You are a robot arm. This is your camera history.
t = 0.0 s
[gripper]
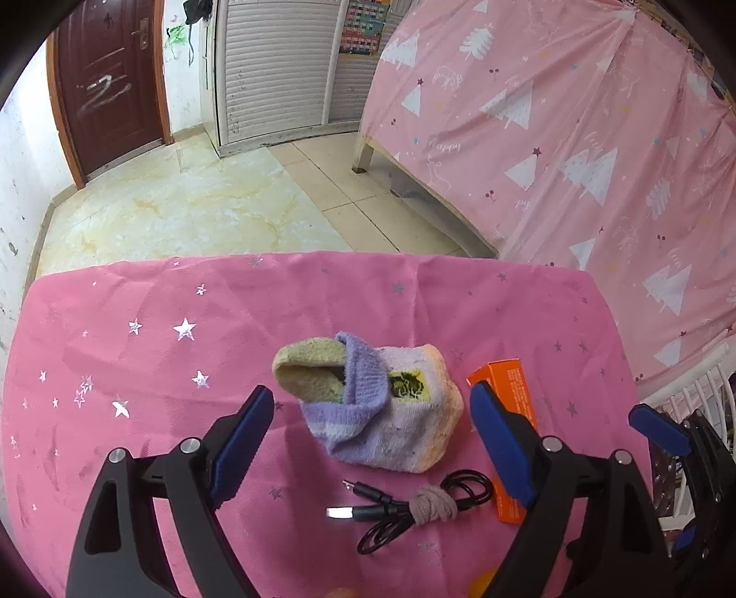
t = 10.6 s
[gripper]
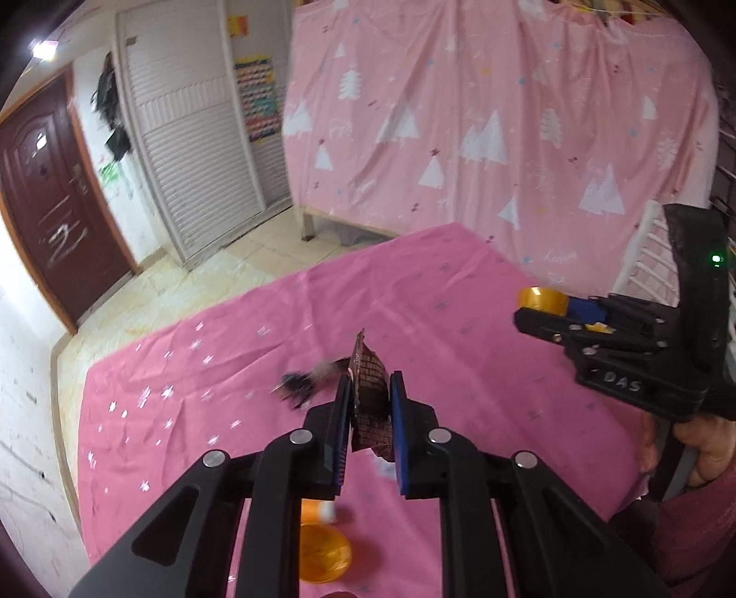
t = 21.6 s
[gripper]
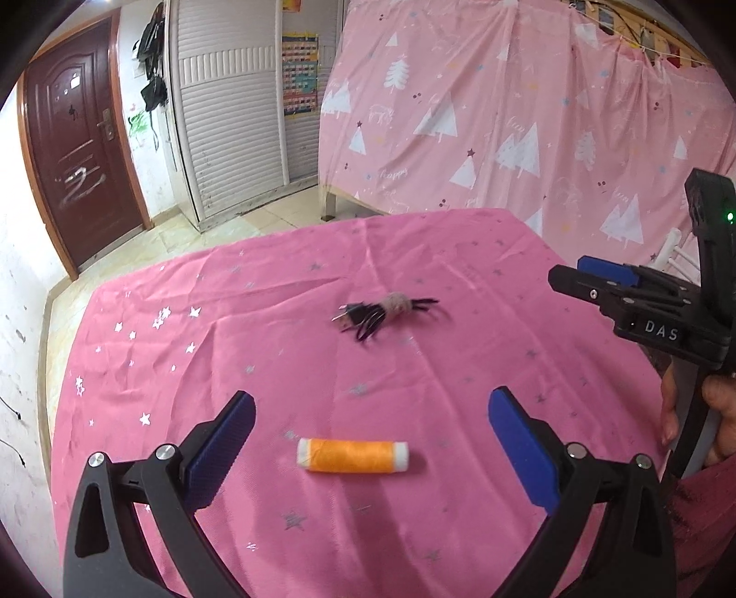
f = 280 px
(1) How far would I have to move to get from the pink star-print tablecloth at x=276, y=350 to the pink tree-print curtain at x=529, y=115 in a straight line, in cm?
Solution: Best guess: 118.9 centimetres.
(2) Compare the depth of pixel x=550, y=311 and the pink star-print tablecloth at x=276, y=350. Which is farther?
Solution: Pixel x=550, y=311, it's more distant.
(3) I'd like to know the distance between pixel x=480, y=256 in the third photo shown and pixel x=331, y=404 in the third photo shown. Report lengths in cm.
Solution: Roughly 21.8 centimetres in a straight line.
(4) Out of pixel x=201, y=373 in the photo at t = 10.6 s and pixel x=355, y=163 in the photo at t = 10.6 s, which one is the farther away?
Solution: The farther one is pixel x=355, y=163 in the photo at t = 10.6 s.
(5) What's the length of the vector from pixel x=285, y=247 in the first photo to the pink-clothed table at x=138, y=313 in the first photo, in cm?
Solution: roughly 107.1 centimetres
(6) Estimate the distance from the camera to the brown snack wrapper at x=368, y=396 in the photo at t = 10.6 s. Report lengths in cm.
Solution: I'd estimate 10.6 centimetres.
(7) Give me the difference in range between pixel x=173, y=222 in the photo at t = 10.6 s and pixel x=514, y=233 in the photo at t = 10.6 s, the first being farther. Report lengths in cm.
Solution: About 48.2 centimetres.
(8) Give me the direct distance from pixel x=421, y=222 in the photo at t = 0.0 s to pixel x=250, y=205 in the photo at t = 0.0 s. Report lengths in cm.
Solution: It's about 87.3 centimetres.
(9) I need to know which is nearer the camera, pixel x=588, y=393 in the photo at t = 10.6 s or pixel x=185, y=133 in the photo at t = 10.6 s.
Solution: Pixel x=588, y=393 in the photo at t = 10.6 s sits closer.
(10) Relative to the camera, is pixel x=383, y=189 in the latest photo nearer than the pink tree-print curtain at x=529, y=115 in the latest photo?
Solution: No
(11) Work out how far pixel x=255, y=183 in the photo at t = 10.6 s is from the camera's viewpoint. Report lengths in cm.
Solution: It's roughly 183.8 centimetres from the lens.
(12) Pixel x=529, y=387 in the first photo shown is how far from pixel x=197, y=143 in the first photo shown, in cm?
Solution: ~229.8 centimetres
